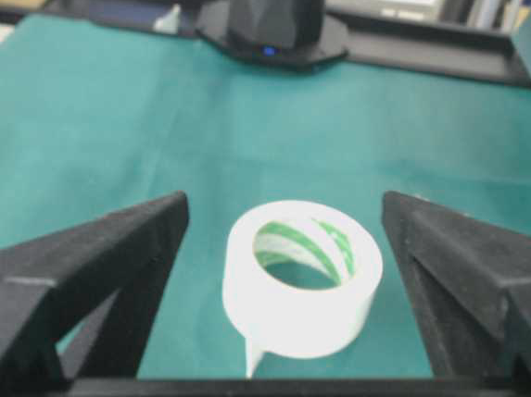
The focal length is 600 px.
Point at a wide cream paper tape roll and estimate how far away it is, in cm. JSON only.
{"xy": [284, 320], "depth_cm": 36.2}
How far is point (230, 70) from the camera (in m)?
0.734
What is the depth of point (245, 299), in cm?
37.4
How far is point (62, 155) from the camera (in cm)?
55.5
